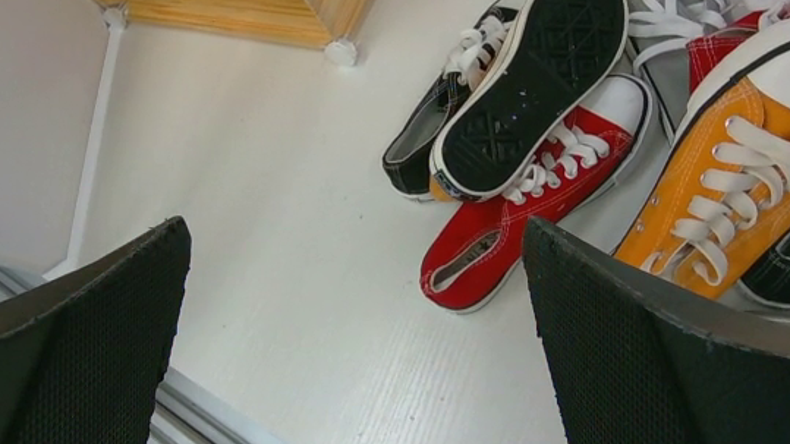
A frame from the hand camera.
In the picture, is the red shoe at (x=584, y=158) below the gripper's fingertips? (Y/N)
N
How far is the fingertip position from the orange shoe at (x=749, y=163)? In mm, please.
265 mm
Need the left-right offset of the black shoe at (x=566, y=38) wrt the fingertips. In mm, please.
right 171 mm
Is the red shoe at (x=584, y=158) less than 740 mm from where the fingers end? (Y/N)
Y
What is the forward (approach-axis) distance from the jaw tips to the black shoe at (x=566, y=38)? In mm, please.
287 mm
